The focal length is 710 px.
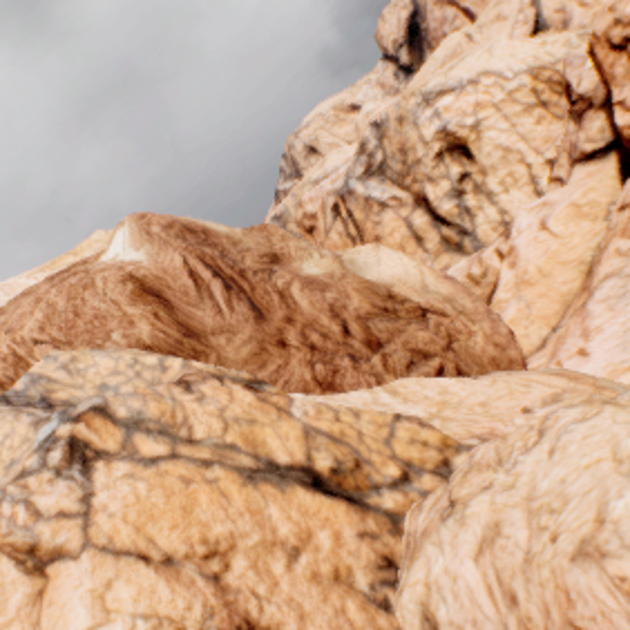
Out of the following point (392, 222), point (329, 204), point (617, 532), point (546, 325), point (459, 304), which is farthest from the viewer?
point (329, 204)

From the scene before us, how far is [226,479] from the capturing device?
1014 cm

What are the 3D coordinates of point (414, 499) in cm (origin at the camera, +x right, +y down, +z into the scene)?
(151, 294, 1156)

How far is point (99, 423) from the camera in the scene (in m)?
10.2

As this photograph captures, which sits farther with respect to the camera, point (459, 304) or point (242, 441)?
point (459, 304)

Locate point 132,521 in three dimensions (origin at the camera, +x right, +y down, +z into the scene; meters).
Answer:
(-2.36, 2.64, 8.88)

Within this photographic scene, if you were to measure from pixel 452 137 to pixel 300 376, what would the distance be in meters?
28.9

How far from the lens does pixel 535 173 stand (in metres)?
40.5

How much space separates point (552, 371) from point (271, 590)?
14.3 metres

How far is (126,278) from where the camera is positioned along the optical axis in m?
16.6

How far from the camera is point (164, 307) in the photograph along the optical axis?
53.6 feet

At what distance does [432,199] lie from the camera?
140 feet

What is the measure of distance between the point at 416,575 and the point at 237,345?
858 cm

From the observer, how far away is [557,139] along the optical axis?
132 ft

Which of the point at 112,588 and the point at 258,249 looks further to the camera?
the point at 258,249

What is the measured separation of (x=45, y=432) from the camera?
10165mm

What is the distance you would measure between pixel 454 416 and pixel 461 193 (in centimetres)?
2701

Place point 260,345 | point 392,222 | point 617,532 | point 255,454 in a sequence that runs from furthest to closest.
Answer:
point 392,222 > point 260,345 > point 255,454 > point 617,532

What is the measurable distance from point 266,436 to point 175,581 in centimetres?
329

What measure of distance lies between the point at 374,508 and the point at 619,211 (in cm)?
1964

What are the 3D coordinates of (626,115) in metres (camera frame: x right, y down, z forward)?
(10.66, -6.94, 26.38)

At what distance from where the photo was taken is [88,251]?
30045 mm

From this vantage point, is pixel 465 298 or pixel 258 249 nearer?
pixel 258 249
